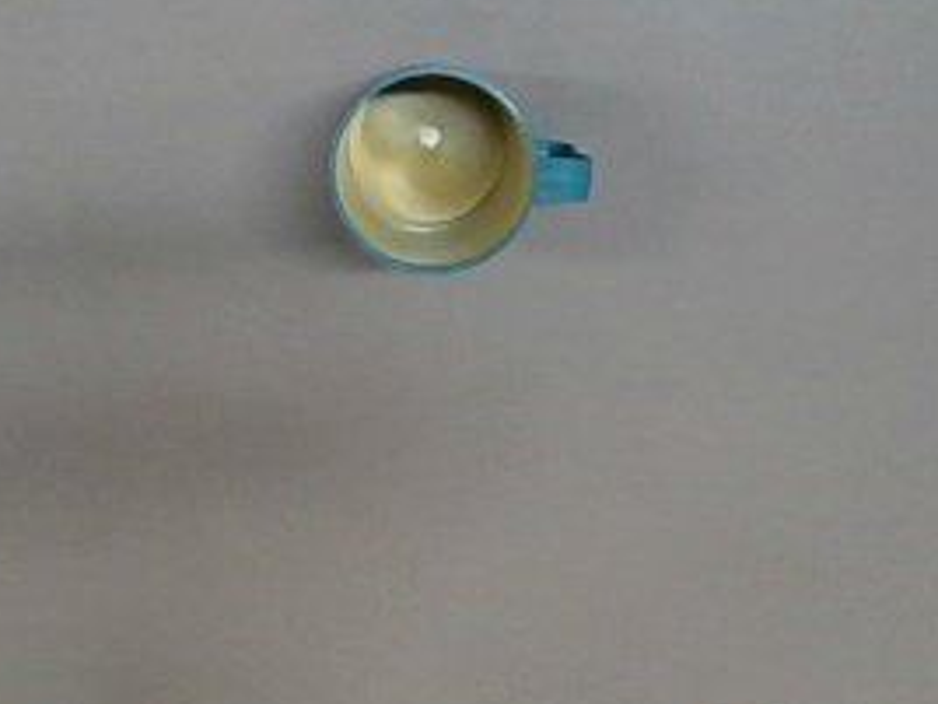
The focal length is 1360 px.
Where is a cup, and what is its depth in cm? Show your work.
Location: (442, 166)
Endpoints: (351, 105), (513, 233)
Span in pixels = sqrt((513 - 351)**2 + (233 - 105)**2) = 206 px
Physical span ~ 9.7 cm
Distance from the camera = focal length * physical span / span in pixels = 1360 * 9.7 / 206 = 64.0 cm
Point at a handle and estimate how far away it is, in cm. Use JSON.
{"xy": [558, 166], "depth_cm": 60.6}
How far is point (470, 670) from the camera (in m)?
0.68
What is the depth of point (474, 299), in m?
0.64
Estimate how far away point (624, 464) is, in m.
0.66
